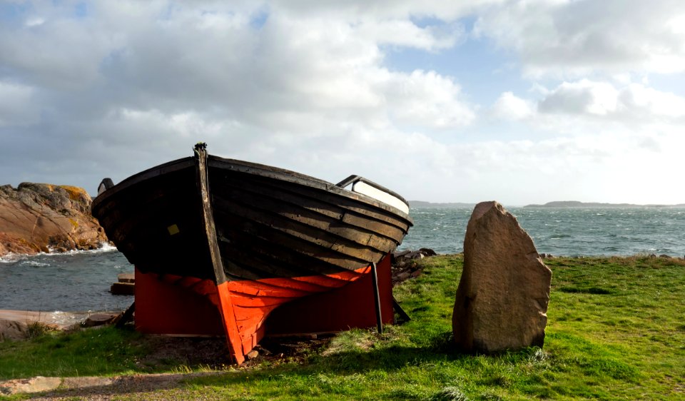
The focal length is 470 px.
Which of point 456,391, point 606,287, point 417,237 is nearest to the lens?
point 456,391

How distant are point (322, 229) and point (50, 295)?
44.3 ft

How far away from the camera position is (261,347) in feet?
23.9

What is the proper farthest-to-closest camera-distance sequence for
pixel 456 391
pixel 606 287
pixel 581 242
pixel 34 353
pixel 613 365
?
pixel 581 242, pixel 606 287, pixel 34 353, pixel 613 365, pixel 456 391

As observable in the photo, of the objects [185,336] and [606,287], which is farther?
[606,287]

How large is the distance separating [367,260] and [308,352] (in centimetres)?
165

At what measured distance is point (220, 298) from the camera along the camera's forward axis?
6.11 metres

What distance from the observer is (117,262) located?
2450 centimetres

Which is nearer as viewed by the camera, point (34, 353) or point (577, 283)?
point (34, 353)

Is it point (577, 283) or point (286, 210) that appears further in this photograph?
point (577, 283)

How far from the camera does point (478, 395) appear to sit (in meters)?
4.66

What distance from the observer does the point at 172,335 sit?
311 inches

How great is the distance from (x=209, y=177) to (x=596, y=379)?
199 inches

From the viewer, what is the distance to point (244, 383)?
5.30 m

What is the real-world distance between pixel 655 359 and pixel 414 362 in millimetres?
2988

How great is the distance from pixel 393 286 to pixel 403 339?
17.8ft

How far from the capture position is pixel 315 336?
770cm

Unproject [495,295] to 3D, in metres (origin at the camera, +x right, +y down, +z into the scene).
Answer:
(1.88, 1.17, 5.82)

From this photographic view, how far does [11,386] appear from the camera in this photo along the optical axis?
5.23 metres

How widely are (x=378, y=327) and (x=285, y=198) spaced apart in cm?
280

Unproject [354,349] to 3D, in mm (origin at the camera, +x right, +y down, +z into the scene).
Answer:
(160, 2020, 6438)

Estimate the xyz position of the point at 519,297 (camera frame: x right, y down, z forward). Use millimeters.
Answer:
(2177, 1196, 5820)

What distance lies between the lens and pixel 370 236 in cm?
711
